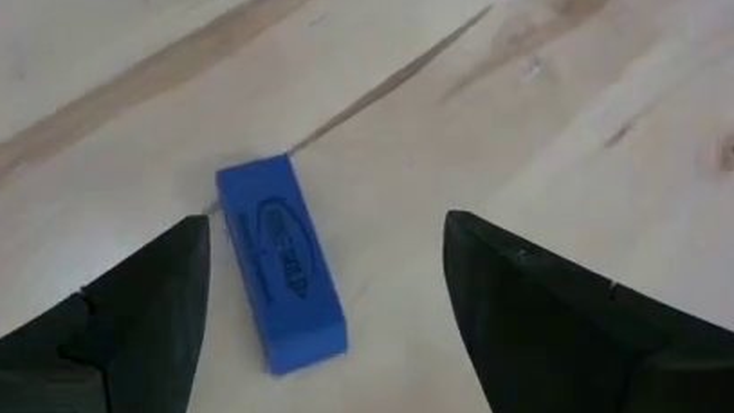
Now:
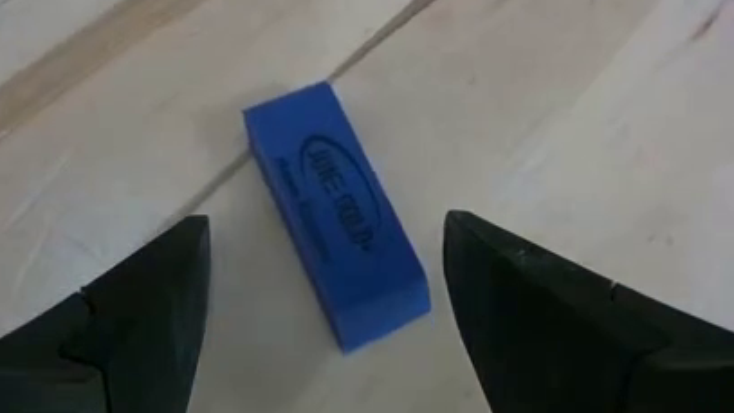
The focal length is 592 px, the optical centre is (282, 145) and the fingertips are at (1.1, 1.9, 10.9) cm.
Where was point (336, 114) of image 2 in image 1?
[291, 183]
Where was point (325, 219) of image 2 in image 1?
[271, 267]
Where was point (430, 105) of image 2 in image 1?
[372, 182]
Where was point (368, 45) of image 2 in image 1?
[326, 127]
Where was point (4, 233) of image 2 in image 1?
[12, 251]
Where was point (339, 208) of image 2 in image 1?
[284, 259]
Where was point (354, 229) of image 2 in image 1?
[293, 278]
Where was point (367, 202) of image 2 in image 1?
[305, 257]
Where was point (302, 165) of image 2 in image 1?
[258, 221]
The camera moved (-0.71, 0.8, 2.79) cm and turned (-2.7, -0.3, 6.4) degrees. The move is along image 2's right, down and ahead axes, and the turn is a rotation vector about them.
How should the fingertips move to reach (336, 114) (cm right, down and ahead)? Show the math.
In image 1: (291, 183)
Lens distortion: small
Without the rotation = (291, 183) rotated by (2.7, 0.3, -6.4) degrees = (297, 154)
Disparity in y = 154 - 114 = 40 px
Pixels from centre = 154 - 145 = 9 px
Depth = (focal length × move down - pixels from centre × move ahead) / disparity = (592 × 0.8 - 9 × 2.79) / 40 = (473.6 - 25.11) / 40 = 448.49 / 40 = 11.2 cm
Right of the camera = (x - centre x) × depth / focal length = (336 - 282) × 11.2 / 592 = 1.0 cm
Down from the camera = (y - centre y) × depth / focal length = (114 - 145) × 11.2 / 592 = -0.6 cm
From the fingertips = (right, down, depth) - fingertips = (1.0, -0.6, 11.2) - (1.1, 1.9, 10.9) = (-0.1, -2.5, 0.3) cm
Is that point where the fingertips would close? no
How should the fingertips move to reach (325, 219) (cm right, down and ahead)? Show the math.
In image 1: (271, 267)
Lens distortion: small
Without the rotation = (271, 267) rotated by (2.7, 0.3, -6.4) degrees = (286, 239)
Disparity in x = 286 - 325 = -39 px
Pixels from centre = 286 - 282 = 4 px
Depth = (focal length × move right - pixels from centre × move ahead) / disparity = (592 × (-0.71) - 4 × 2.79) / (-39) = (-420.32 - 11.16) / (-39) = -431.48 / (-39) = 11.1 cm
Right of the camera = (x - centre x) × depth / focal length = (325 - 282) × 11.1 / 592 = 0.8 cm
Down from the camera = (y - centre y) × depth / focal length = (219 - 145) × 11.1 / 592 = 1.4 cm
From the fingertips = (right, down, depth) - fingertips = (0.8, 1.4, 11.1) - (1.1, 1.9, 10.9) = (-0.3, -0.5, 0.2) cm
Is that point where the fingertips would close? yes
